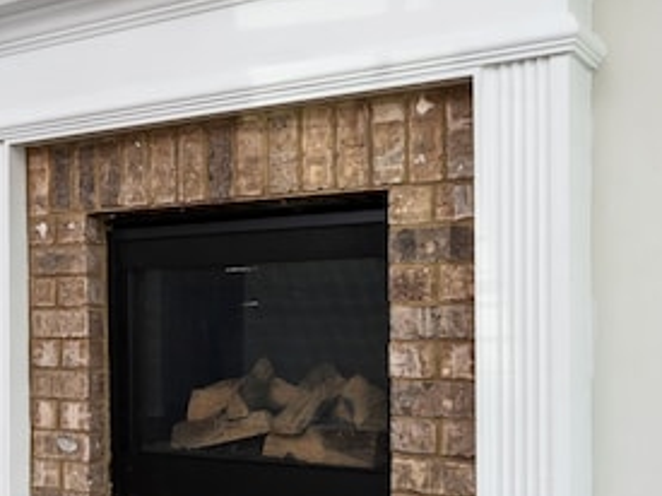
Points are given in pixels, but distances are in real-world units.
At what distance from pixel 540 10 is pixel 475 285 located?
0.47 metres

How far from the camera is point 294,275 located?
2254mm

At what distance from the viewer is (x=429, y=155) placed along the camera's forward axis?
2.02m

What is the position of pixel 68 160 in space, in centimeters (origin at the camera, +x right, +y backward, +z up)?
(-61, -248, 20)

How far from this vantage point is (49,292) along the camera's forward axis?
249cm

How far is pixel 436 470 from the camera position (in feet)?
6.51

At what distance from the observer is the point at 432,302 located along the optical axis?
6.56 ft

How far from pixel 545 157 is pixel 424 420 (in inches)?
20.5

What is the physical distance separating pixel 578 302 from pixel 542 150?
0.86ft

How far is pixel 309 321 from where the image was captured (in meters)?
2.24

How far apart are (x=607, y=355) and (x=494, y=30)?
0.59 m

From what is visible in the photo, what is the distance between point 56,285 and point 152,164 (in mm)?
393

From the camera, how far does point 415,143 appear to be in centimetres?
203

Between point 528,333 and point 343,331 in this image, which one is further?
point 343,331

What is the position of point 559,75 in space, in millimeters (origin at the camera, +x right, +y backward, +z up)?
(369, -1844, 279)

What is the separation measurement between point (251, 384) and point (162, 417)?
0.83 feet

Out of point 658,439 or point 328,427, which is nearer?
point 658,439

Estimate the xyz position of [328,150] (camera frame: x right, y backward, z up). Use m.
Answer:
(-0.01, -2.12, 0.19)

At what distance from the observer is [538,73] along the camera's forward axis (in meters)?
1.86

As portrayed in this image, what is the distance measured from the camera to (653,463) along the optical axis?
189cm

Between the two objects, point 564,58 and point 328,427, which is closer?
point 564,58
